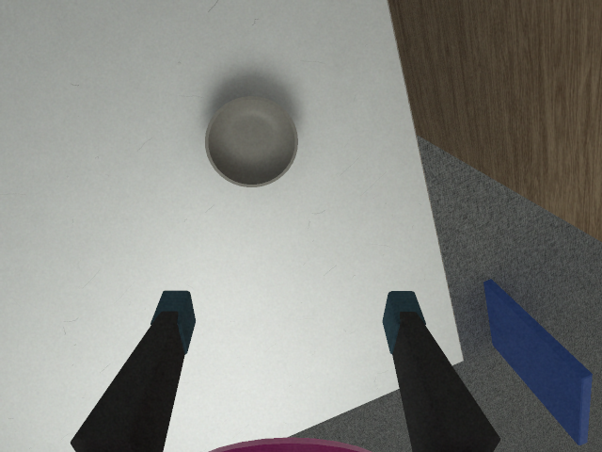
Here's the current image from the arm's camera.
In terms of depth, which comes first from the camera: the bowl at (251, 141) or pixel (568, 32)?
the bowl at (251, 141)
distance from camera to pixel (491, 354)?
2.178 m
please estimate depth for pixel (182, 403)
0.527 m
Find out if pixel (51, 358) is farther than 0.2 m from the camera
yes
Estimate the camera's range to pixel (229, 136).
0.363 m
Depth to pixel (432, 79), please.
1.076 m
